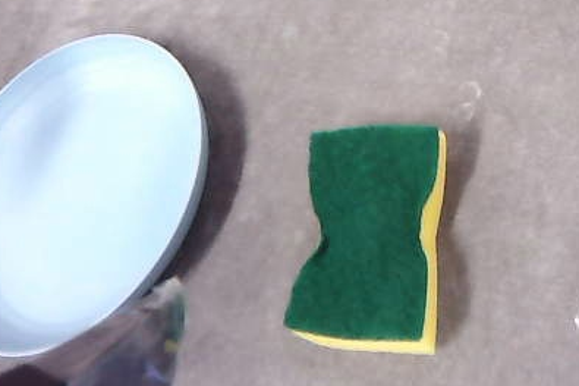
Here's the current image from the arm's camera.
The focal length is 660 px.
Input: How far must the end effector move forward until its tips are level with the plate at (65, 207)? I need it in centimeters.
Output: The plate at (65, 207) is 26.4 centimeters ahead.
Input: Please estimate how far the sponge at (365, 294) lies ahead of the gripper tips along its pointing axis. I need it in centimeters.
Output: 13.8 centimeters in the pointing direction.
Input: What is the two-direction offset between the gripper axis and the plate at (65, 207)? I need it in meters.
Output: It's 0.201 meters left and 0.096 meters down.
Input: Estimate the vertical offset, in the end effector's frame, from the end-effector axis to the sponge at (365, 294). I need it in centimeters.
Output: You'd move 8.2 centimeters down.
